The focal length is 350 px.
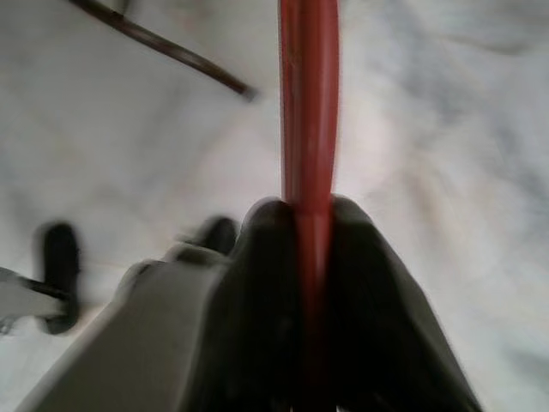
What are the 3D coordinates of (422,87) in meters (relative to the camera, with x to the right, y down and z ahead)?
(0.272, -0.212, 0.631)

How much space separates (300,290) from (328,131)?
1.29 inches

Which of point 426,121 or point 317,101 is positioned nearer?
point 317,101

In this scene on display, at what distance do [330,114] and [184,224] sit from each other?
22.55 inches

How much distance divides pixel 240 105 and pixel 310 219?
1.840 feet

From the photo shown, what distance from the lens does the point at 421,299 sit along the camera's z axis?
0.063 m

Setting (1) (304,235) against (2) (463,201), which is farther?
(2) (463,201)

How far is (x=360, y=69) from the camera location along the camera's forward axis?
61.7 cm

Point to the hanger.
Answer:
[309,103]

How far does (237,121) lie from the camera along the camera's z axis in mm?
605

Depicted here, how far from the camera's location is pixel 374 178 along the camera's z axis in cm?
63.4

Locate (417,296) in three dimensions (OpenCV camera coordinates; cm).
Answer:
(2.6, 1.7, 6.3)

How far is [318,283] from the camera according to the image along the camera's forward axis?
0.067 meters

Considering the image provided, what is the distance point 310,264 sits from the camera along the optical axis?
6.8 centimetres

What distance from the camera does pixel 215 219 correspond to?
0.619 metres

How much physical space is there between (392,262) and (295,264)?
19mm

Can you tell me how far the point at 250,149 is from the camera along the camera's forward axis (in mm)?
612
